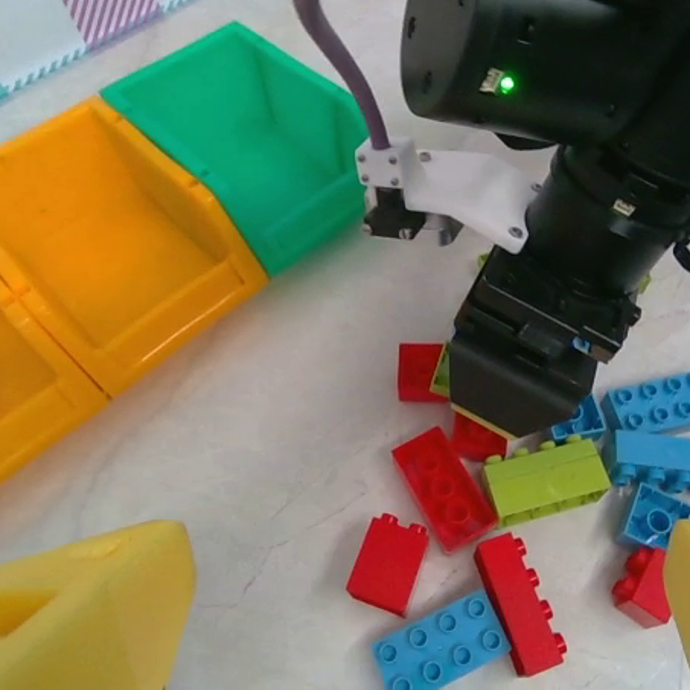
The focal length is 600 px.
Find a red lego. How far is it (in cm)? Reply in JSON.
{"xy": [451, 500], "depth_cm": 32.6}
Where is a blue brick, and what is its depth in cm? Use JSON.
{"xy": [674, 404], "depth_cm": 35.9}
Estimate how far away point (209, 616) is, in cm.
31.7
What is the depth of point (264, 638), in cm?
31.1
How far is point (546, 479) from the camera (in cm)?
32.3
